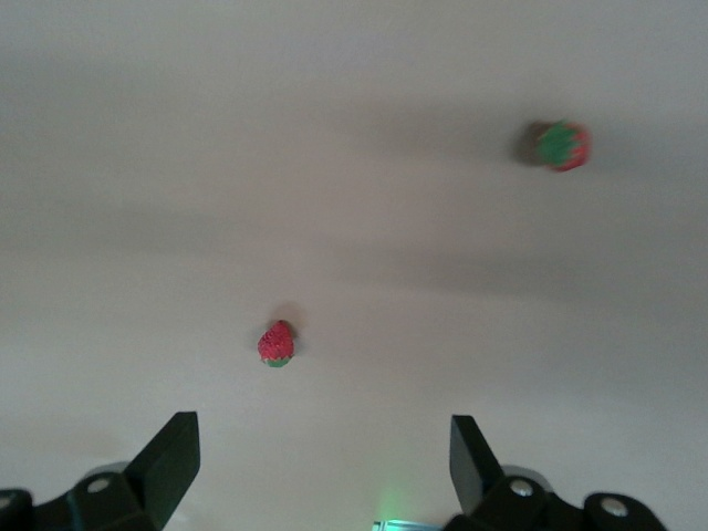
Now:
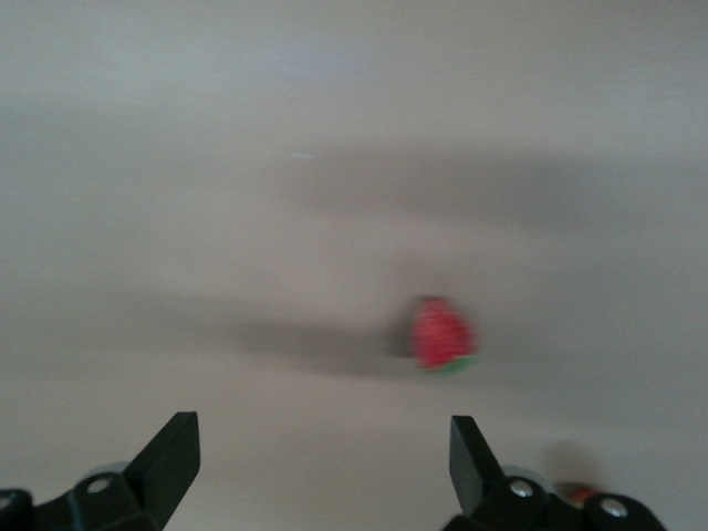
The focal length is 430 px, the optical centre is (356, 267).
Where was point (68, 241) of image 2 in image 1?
out of view
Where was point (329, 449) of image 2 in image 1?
[320, 79]
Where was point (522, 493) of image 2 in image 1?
on the gripper
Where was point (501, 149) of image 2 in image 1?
out of view
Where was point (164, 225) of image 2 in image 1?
out of view
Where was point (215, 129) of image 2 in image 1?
out of view
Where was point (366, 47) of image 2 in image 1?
out of view
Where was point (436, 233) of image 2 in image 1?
out of view
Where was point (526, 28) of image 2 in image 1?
out of view
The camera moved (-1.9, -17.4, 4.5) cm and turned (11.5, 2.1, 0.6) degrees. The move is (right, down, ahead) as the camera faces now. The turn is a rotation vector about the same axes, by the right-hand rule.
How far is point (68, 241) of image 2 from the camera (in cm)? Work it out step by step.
Same point in image 1: out of view, so can't triangulate
Depth ~ 21.5 cm
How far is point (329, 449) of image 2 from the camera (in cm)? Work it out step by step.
Same point in image 1: (320, 79)
Lens distortion: small
Corrected for the turn = (320, 79) rotated by (-11.5, -2.1, -0.6) degrees = (305, 175)
Disparity in y = 175 - 449 = -274 px
Pixels from centre = 175 - 267 = -92 px
Depth = (focal length * move down - pixels from centre * move ahead) / disparity = (430 * (-17.4) - (-92) * 4.5) / (-274) = (-7482 - (-414)) / (-274) = -7068 / (-274) = 25.8 cm
